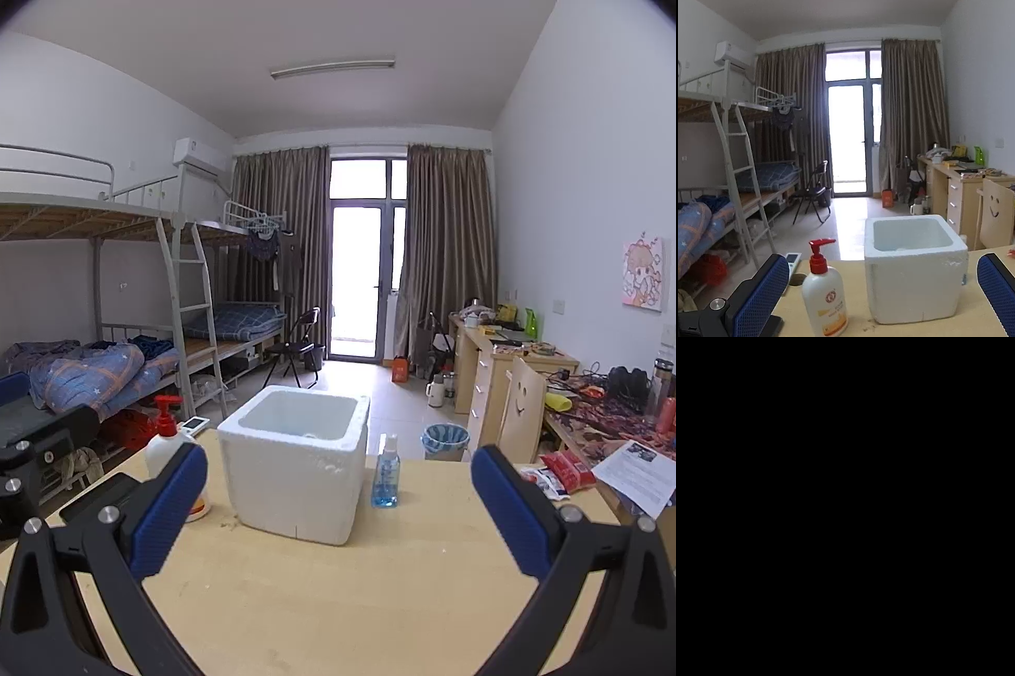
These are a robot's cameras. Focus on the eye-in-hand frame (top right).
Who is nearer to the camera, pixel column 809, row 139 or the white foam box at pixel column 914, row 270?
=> white foam box at pixel column 914, row 270
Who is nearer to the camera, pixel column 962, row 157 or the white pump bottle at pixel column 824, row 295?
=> white pump bottle at pixel column 824, row 295
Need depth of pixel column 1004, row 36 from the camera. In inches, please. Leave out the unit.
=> 58.0
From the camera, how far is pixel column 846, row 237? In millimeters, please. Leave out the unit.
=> 2390
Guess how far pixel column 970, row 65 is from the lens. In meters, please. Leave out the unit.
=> 2.361
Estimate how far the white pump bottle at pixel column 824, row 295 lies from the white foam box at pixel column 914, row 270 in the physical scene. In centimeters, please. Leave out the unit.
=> 15.0
